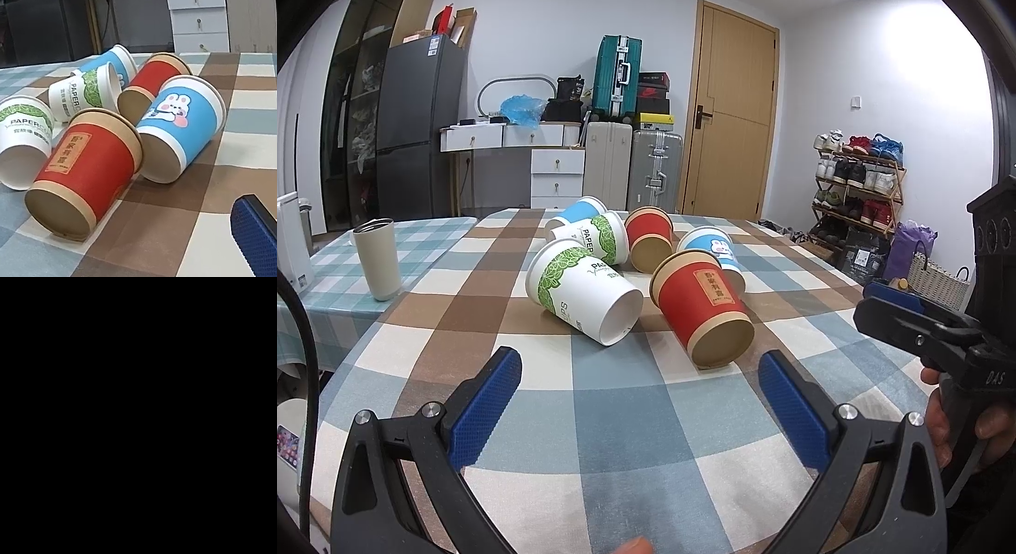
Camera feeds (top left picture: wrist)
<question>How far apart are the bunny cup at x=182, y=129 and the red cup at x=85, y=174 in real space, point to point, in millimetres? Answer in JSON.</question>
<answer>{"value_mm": 96}</answer>
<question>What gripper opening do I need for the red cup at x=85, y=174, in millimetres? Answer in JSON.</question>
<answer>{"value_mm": 62}</answer>
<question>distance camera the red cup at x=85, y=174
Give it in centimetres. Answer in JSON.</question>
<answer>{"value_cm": 21.9}</answer>
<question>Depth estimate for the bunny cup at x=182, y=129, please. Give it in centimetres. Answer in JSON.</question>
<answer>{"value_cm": 26.2}</answer>
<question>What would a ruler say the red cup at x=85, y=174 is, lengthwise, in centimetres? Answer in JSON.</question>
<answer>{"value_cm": 10.8}</answer>
